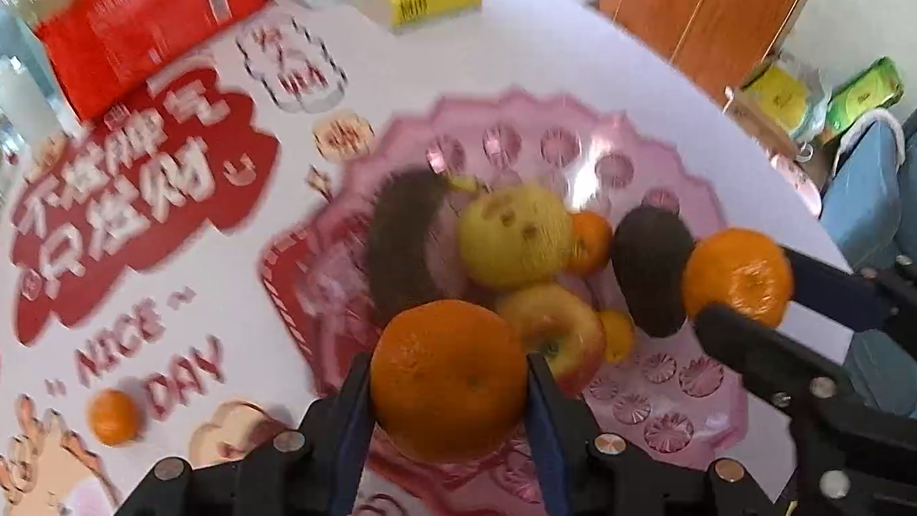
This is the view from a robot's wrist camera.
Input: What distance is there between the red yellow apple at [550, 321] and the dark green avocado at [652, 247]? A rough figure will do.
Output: 3 inches
